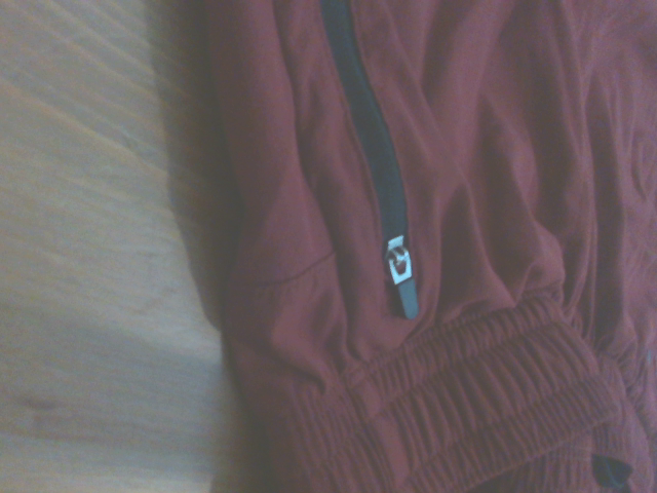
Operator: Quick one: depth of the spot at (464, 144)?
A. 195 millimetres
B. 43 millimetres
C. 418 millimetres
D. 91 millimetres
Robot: A.
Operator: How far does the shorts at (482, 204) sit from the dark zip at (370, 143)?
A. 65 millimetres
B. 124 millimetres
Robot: A.
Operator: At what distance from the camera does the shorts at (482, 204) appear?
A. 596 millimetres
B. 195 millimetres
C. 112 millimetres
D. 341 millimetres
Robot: B.
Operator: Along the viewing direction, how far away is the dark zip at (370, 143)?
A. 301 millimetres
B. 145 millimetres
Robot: B.
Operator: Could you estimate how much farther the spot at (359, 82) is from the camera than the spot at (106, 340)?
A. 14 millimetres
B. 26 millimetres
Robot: B.
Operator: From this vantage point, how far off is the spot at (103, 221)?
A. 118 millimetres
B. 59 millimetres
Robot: A.
